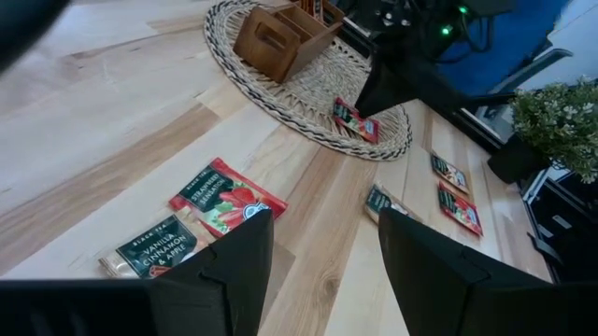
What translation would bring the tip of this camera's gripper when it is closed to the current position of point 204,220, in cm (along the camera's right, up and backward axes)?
(-8.2, -1.8, -11.6)

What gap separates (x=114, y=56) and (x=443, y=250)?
1.097 ft

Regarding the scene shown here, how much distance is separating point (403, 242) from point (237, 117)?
0.272 meters

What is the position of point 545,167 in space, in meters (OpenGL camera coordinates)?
(0.468, 0.006, -0.574)

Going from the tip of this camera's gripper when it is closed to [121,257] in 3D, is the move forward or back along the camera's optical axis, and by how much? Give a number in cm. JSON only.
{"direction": "forward", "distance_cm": 7.2}

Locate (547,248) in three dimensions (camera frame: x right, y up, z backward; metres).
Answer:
(0.411, -0.130, -0.499)

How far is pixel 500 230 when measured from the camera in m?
0.469

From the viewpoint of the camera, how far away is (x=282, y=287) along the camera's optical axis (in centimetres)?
22.6

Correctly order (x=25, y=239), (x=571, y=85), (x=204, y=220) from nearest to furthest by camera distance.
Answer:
(x=25, y=239) < (x=204, y=220) < (x=571, y=85)

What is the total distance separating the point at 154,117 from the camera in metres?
0.269

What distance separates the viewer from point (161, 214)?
21.4 centimetres

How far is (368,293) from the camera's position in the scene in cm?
26.3

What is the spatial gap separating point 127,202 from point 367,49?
2.012ft

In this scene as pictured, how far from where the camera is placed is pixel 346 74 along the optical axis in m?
0.543

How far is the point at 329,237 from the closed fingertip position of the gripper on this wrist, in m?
0.179

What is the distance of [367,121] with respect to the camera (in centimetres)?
46.1

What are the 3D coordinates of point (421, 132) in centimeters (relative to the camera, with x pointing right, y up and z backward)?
(22.6, 7.2, -56.5)

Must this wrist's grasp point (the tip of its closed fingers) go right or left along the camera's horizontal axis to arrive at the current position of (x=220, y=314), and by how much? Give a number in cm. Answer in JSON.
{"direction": "left", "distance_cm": 2.5}

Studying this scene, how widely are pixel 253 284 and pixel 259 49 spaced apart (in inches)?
14.23

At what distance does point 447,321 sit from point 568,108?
60.9cm

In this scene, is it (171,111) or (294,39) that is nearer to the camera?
(171,111)

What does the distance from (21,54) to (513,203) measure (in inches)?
28.64

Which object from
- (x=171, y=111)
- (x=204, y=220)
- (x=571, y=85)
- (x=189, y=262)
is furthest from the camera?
(x=571, y=85)

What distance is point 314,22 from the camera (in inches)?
19.30

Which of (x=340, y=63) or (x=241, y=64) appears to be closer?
(x=241, y=64)

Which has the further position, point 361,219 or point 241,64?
point 241,64

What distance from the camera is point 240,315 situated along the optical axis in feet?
0.226
